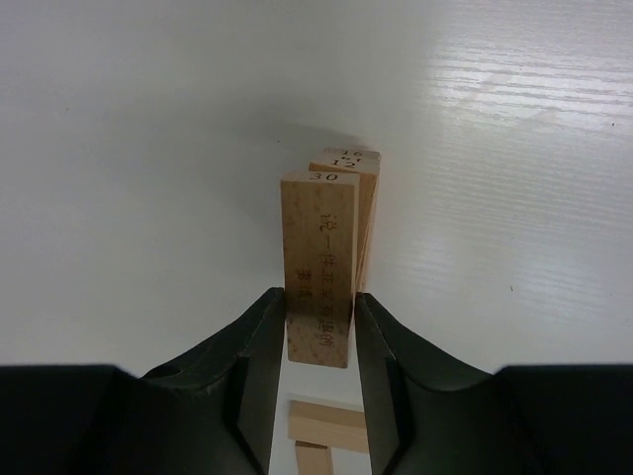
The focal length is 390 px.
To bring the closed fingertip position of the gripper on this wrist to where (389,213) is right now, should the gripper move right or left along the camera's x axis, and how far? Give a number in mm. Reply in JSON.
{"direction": "right", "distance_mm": 39}

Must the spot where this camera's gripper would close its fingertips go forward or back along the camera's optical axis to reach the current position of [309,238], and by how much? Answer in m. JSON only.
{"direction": "back", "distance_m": 0.018}

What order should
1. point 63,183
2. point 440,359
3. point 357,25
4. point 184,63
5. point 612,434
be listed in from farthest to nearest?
point 63,183
point 184,63
point 357,25
point 440,359
point 612,434

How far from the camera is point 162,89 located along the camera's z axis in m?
0.207

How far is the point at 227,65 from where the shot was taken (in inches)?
7.74

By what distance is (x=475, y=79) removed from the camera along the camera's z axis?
18.0 cm

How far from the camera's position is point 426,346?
90 millimetres

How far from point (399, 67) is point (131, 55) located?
14.0cm

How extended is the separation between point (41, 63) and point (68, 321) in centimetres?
18.0

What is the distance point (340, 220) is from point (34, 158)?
22.1 cm

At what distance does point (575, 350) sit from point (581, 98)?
0.143m

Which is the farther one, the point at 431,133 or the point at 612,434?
the point at 431,133

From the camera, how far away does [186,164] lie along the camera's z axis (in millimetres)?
223

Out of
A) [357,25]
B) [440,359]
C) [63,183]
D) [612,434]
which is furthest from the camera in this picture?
[63,183]

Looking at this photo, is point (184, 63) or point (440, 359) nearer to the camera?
point (440, 359)

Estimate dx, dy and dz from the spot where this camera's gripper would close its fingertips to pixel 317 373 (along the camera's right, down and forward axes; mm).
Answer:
(-1, 69, 120)

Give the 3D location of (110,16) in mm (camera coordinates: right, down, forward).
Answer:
(-109, -116, 197)

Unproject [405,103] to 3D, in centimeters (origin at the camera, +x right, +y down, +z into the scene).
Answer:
(4.0, -6.8, 18.9)

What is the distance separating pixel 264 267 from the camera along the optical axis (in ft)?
0.792

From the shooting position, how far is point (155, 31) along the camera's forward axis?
0.196m

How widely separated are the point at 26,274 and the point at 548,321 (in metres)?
0.351

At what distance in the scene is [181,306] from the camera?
0.266m

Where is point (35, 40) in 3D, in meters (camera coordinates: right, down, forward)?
(-0.156, -0.109, 0.209)

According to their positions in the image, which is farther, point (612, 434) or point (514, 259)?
point (514, 259)

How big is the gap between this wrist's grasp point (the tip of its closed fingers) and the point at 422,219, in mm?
91

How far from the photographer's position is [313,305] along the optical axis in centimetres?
14.1

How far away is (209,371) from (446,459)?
4.3cm
